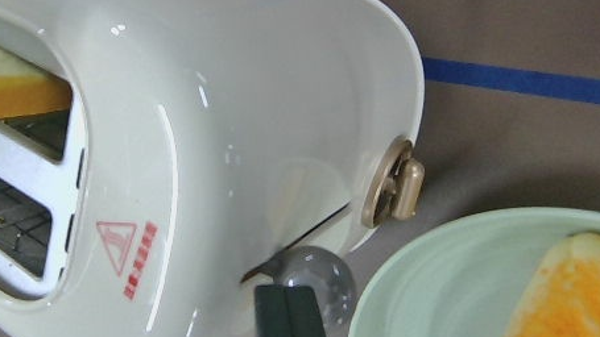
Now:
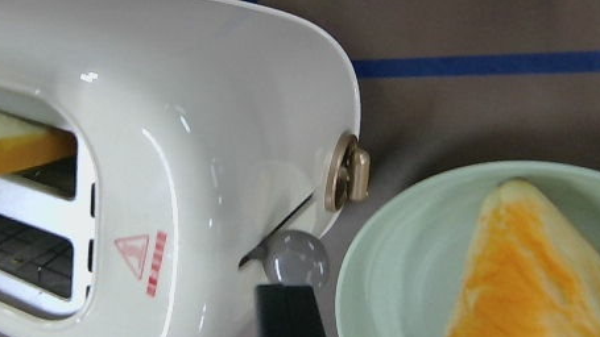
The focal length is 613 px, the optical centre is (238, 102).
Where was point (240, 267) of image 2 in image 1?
[244, 282]
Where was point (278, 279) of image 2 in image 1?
hidden
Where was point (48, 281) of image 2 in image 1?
[26, 250]
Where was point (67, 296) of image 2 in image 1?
[40, 275]
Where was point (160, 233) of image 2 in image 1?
[149, 225]
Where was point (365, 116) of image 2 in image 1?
[426, 123]
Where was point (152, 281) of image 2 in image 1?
[132, 280]
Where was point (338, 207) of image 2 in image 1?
[376, 223]
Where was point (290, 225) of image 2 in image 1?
[317, 237]
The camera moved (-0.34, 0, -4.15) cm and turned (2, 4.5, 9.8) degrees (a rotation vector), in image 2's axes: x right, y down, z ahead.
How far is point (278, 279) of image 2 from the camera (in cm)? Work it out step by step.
Match in image 1: hidden, so can't triangulate
Depth ≈ 20.9 cm
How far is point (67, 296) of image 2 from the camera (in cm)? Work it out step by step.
Match in image 1: (40, 275)
Lens distortion: small
Without the rotation = (40, 275) rotated by (-2, -4.5, -9.8) degrees = (19, 340)
Parallax in x = 19 - 67 = -48 px
Pixels from centre = 19 - 238 = -219 px
Depth = (focal length · move right - pixels from centre · move ahead) / parallax = (613 · (-0.34) - (-219) · (-4.15)) / (-48) = (-208.42 - 908.85) / (-48) = -1117.27 / (-48) = 23.3 cm
